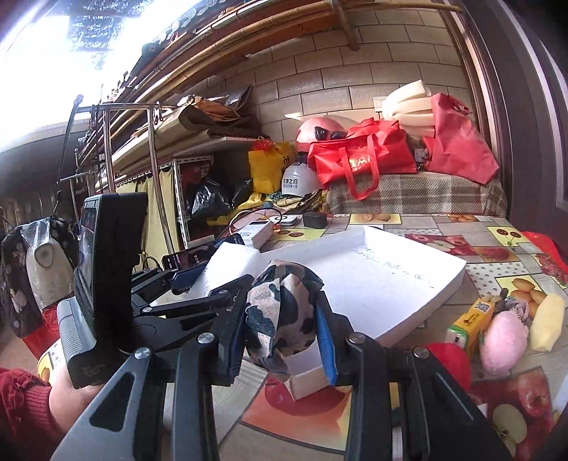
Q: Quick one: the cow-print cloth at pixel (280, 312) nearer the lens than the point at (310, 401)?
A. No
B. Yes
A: B
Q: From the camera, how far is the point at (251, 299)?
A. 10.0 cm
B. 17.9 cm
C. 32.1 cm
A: A
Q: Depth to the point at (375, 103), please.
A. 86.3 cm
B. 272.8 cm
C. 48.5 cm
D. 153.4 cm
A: A
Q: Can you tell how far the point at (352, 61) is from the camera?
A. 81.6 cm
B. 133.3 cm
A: A
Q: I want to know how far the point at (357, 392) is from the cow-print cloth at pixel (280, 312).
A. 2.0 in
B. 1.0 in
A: A
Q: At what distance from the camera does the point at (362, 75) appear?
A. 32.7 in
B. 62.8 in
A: A
